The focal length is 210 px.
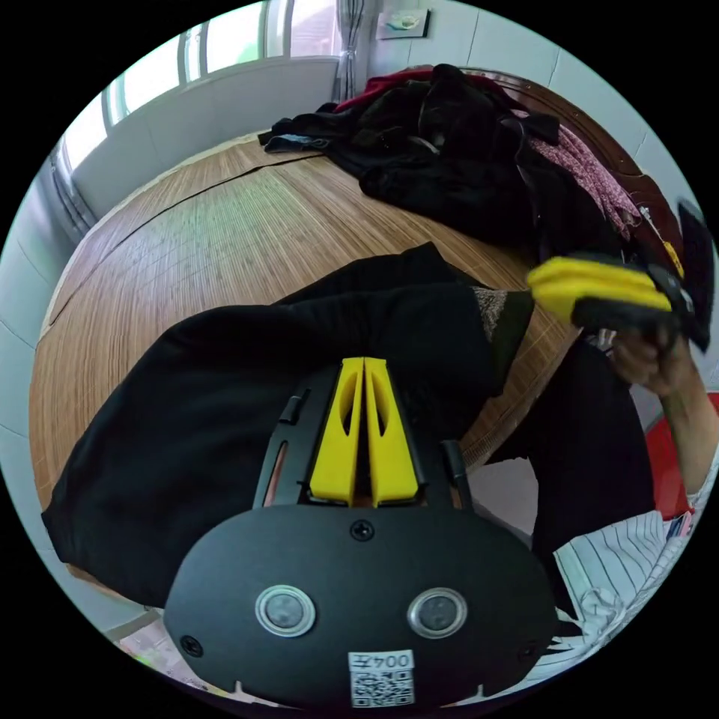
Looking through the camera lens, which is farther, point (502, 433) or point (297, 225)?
point (297, 225)

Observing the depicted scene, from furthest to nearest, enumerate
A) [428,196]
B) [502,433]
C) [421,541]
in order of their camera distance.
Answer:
1. [428,196]
2. [502,433]
3. [421,541]

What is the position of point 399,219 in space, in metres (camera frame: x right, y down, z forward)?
(0.068, -0.278, 0.343)

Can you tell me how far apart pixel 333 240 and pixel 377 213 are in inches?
4.93

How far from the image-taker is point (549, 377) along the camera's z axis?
9.50 inches

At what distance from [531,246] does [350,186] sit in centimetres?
42.0

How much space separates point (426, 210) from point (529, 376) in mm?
359

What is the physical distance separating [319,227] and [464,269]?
10.08 inches

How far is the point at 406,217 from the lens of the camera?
34.9 cm

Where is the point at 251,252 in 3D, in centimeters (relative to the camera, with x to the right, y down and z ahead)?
(-18.3, -18.6, 28.7)

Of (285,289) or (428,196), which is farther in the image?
(428,196)

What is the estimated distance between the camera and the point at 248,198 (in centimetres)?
35.3

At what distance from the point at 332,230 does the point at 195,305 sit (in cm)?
25.0

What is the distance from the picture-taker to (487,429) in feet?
0.678

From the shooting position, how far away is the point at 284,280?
268mm

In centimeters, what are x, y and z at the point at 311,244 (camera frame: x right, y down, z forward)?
(-8.2, -19.3, 29.9)

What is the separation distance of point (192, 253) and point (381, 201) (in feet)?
1.284

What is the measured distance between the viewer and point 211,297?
0.250m

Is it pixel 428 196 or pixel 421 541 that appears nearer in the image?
pixel 421 541

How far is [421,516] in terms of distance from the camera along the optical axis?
0.159 feet

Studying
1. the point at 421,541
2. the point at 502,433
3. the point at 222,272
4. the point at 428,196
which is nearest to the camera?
the point at 421,541

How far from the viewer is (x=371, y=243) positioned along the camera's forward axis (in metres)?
0.309

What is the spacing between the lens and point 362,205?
35.4cm
